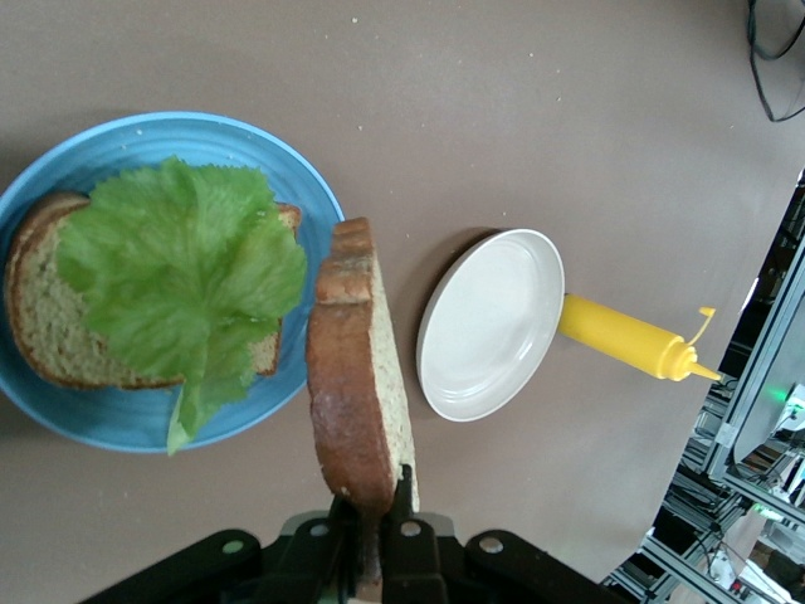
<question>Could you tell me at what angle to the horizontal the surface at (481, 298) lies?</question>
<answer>Around 1°.</answer>
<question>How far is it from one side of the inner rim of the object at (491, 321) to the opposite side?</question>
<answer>Around 19.1 centimetres.</answer>
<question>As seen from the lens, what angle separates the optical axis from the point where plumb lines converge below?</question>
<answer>Around 45°.</answer>
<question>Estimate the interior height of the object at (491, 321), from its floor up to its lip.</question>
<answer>Around 2.0 centimetres.</answer>
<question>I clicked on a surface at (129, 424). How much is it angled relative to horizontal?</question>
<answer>Around 33°.</answer>
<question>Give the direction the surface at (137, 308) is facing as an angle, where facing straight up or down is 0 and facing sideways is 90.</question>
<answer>Around 29°.</answer>
